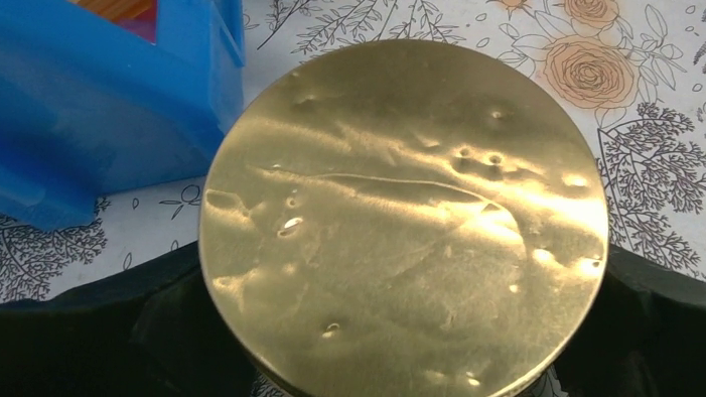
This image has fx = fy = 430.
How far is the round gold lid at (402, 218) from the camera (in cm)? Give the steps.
Physical size ≈ 7.9 cm
Opposite edges: (201, 218), (606, 218)
Apparent size = 606 − 201 = 405 px
Depth = focal length × physical size ÷ apparent size = 430 × 7.9 ÷ 405 = 8.4 cm
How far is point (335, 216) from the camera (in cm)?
8.3
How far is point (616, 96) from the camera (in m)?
0.18
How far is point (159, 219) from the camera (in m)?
0.15
